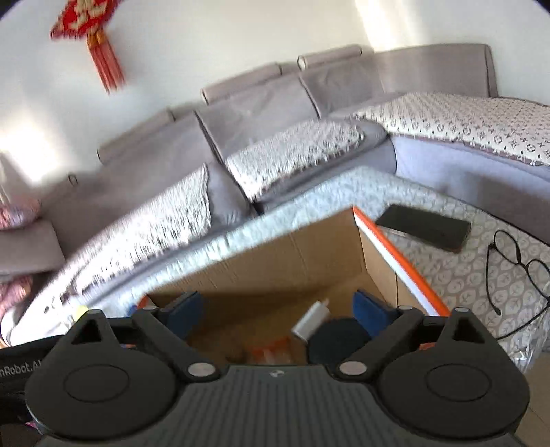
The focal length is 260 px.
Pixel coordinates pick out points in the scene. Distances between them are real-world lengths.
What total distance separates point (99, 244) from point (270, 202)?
0.81 meters

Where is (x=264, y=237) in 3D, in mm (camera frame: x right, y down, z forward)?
(-27, 4, 425)

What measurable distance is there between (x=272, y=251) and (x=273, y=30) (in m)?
1.50

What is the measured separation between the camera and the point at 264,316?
278 millimetres

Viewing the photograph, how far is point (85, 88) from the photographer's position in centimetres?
91.2

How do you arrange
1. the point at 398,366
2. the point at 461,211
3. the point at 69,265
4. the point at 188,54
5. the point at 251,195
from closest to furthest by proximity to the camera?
1. the point at 398,366
2. the point at 461,211
3. the point at 251,195
4. the point at 69,265
5. the point at 188,54

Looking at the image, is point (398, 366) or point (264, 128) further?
point (264, 128)

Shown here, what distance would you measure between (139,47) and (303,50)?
95.3 centimetres

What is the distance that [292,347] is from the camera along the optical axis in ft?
0.79

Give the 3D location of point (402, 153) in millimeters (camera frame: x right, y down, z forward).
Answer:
(478, -322, 893)

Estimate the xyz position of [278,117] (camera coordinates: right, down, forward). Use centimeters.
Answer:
(-1.3, -65.0, 131.1)

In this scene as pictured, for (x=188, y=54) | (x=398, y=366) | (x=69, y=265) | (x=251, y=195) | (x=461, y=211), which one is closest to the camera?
(x=398, y=366)

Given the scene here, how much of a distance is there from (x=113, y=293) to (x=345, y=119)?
117.7 centimetres

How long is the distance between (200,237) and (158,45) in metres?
1.12

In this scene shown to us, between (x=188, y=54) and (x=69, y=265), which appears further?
(x=188, y=54)

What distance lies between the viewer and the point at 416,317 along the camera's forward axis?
7.8 cm

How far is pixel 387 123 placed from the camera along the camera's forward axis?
2.883ft

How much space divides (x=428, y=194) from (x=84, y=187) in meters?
1.51

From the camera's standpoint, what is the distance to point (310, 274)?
10.46 inches

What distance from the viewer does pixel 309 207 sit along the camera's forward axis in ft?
1.46

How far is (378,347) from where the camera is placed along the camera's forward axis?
0.211ft

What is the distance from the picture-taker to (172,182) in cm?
124.2

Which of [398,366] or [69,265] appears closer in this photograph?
[398,366]
